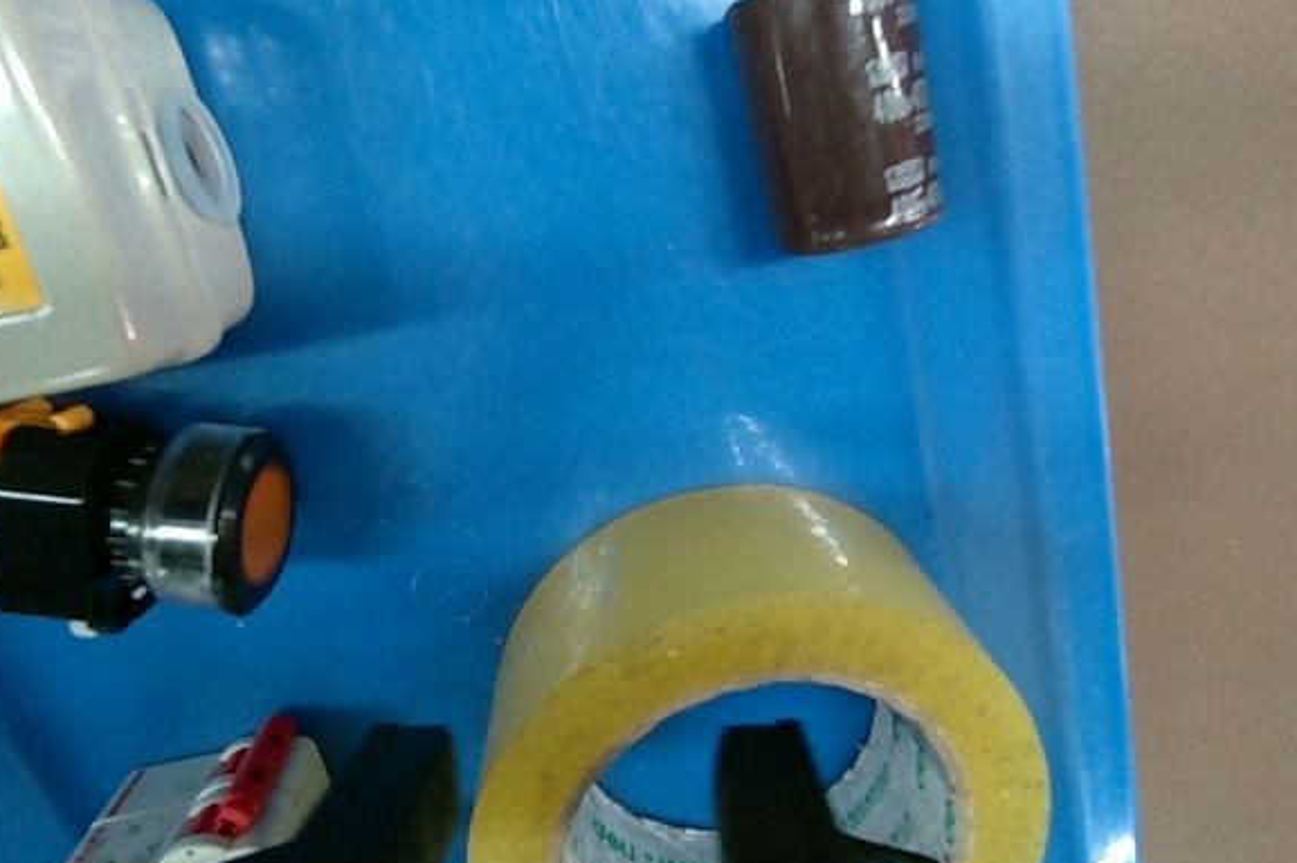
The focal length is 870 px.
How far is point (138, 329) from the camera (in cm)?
12.0
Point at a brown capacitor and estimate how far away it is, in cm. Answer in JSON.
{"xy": [839, 108], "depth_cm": 13.7}
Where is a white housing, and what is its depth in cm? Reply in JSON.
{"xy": [48, 189], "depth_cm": 11.1}
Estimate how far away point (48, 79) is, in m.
0.110
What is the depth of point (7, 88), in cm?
10.7
